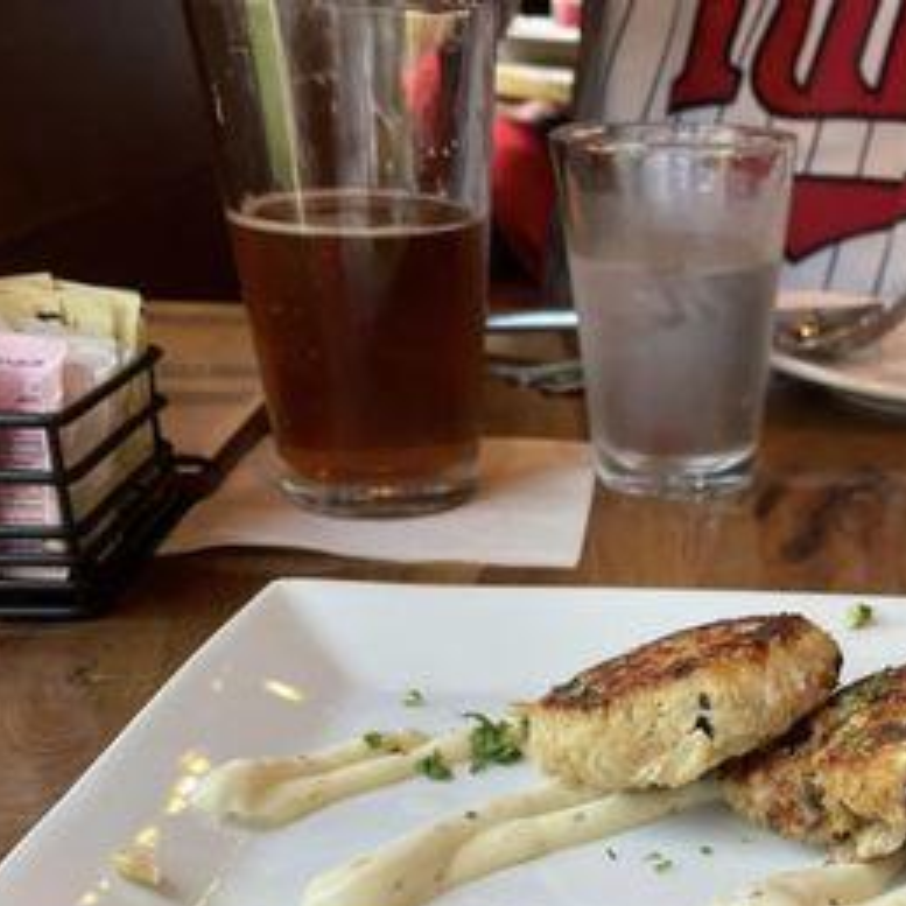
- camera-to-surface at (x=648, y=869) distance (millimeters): 566
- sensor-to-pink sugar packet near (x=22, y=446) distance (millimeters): 667
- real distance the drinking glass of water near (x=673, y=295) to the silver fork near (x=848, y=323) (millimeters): 156
